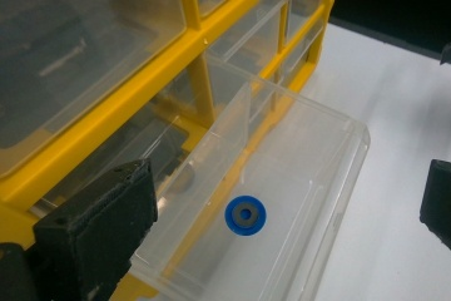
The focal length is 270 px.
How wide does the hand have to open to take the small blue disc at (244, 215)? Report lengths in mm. About 29 mm across.
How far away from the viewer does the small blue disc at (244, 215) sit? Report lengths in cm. 19.6 cm from the camera.
